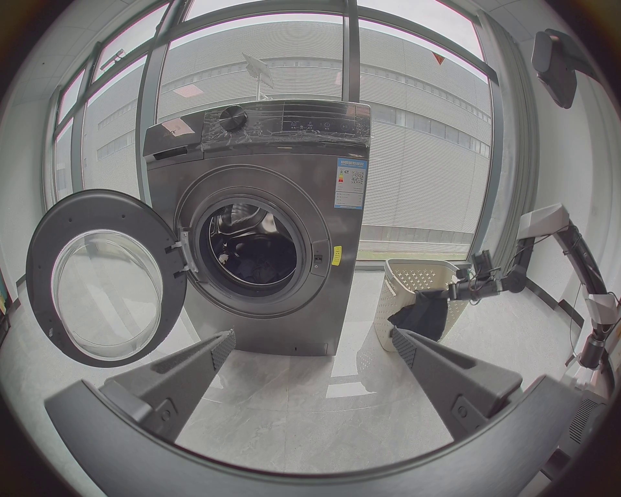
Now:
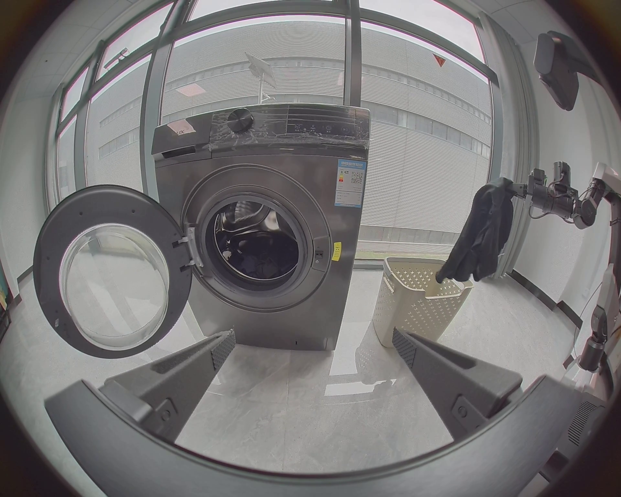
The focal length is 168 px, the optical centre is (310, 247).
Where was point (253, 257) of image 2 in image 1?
[250, 260]
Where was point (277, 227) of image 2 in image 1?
[275, 229]
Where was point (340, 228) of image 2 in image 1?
[340, 230]
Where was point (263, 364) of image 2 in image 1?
[262, 371]
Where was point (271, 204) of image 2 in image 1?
[267, 206]
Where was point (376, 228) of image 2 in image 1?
[376, 228]
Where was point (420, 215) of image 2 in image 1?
[420, 214]
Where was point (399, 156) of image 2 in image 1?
[398, 155]
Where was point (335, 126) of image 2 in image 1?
[334, 122]
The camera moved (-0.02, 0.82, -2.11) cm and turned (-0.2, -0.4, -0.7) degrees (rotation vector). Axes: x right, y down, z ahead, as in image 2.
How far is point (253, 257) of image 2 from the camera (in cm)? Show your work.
In image 1: (250, 260)
Lens distortion: small
Corrected for the turn = (250, 260) rotated by (0.2, 0.4, 0.7) degrees = (251, 259)
Shift in x = 251 - 253 = -2 px, too small to triangulate
Estimated depth ≈ 62.0 cm
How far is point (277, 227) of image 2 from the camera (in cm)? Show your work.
In image 1: (275, 229)
Lens distortion: small
Corrected for the turn = (275, 229) rotated by (0.2, 0.4, 0.7) degrees = (276, 228)
Shift in x = 276 - 277 = -1 px, too small to triangulate
Estimated depth ≈ 61.0 cm
